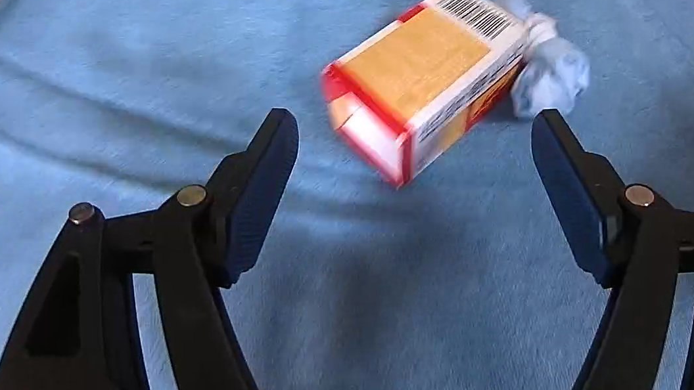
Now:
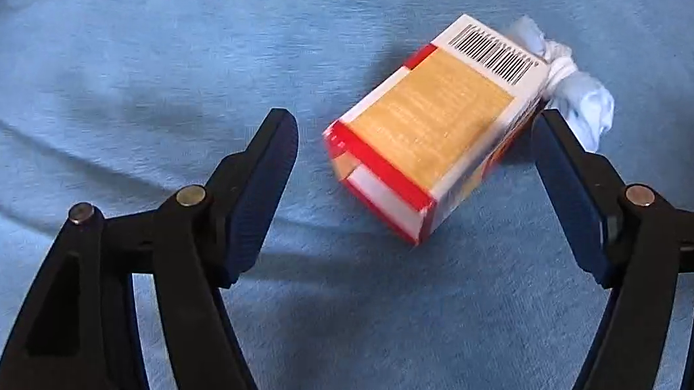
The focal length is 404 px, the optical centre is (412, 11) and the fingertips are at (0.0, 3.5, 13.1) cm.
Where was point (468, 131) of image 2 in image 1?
[448, 74]
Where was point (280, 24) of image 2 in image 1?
out of view
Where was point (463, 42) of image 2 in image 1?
[450, 3]
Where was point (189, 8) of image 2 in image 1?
out of view
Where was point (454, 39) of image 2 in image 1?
[442, 0]
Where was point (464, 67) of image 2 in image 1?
[449, 23]
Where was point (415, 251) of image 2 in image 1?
[399, 191]
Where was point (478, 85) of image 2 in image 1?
[460, 37]
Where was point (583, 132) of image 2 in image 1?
[560, 93]
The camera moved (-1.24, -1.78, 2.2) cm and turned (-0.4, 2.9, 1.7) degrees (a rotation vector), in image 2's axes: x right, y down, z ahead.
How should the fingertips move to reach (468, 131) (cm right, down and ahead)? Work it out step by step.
In image 1: (448, 74)
Lens distortion: small
Corrected for the turn = (448, 74) rotated by (0.4, -2.9, -1.7) degrees = (429, 70)
Parallax in y = 70 − 131 = -61 px
Pixels from centre = 70 − 11 = 59 px
Depth = (focal length × move down − pixels from centre × move ahead) ÷ parallax = (404 × (-1.78) − 59 × 2.2) ÷ (-61) = (-719.12 − 129.8) ÷ (-61) = -848.92 ÷ (-61) = 13.9 cm
Right of the camera ≈ 2.0 cm
Down from the camera ≈ 4.3 cm
From the fingertips = (right, down, depth) − fingertips = (2.0, 4.3, 13.9) − (0.0, 3.5, 13.1) = (2.0, 0.8, 0.8) cm
Between the fingers? maybe
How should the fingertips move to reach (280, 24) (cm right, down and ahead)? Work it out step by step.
In image 1: out of view, so can't triangulate
Depth by eye ≈ 21.9 cm
Right of the camera ≈ -7.4 cm
Down from the camera ≈ 0.8 cm
From the fingertips = (right, down, depth) − fingertips = (-7.4, 0.8, 21.9) − (0.0, 3.5, 13.1) = (-7.4, -2.7, 8.8) cm
Between the fingers? no
